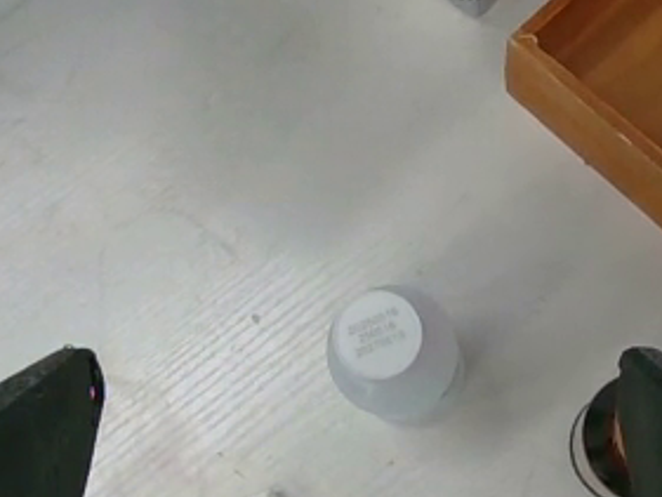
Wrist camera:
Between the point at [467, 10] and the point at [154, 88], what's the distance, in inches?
5.9 in.

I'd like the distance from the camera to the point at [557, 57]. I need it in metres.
0.395 m.

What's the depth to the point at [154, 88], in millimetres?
437 mm.

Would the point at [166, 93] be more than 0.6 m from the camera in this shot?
No.

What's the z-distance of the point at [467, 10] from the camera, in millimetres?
417 mm.

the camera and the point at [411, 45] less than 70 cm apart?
Yes.

